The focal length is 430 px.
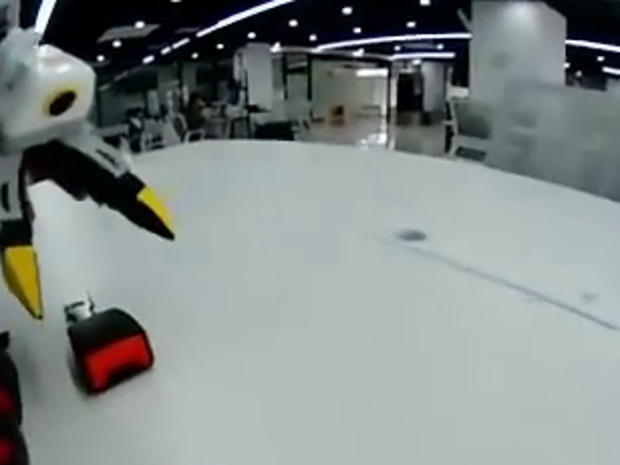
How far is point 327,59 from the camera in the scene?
20.695ft

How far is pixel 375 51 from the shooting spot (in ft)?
20.496

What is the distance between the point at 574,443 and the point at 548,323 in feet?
0.457

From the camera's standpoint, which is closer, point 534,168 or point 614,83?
point 534,168

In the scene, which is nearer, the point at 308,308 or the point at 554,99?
the point at 308,308

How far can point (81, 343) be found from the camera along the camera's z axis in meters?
0.241

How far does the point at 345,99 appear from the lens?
629.6 cm

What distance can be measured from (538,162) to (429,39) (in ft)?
19.090

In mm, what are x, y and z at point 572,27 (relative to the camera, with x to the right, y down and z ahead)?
(3444, -3112, 4590)

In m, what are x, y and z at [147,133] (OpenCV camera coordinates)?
(-2.113, -1.405, 5.319)

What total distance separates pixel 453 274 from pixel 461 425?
20.8cm

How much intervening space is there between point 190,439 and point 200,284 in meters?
0.203

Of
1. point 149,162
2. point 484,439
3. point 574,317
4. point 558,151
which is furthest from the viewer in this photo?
point 149,162

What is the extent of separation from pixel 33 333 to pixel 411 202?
0.537m

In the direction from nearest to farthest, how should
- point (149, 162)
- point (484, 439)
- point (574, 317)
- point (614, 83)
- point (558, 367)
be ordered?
point (484, 439)
point (558, 367)
point (574, 317)
point (149, 162)
point (614, 83)

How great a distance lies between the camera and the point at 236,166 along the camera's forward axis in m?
1.063

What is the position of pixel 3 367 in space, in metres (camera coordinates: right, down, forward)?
(-0.209, 0.075, 0.223)

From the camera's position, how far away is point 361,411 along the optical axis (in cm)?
21.7

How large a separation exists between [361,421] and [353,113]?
639.2cm

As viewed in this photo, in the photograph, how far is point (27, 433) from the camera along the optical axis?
20.0 cm

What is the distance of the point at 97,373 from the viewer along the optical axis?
0.230 m

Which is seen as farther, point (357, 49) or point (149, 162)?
point (357, 49)

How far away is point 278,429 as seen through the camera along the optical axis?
206 mm
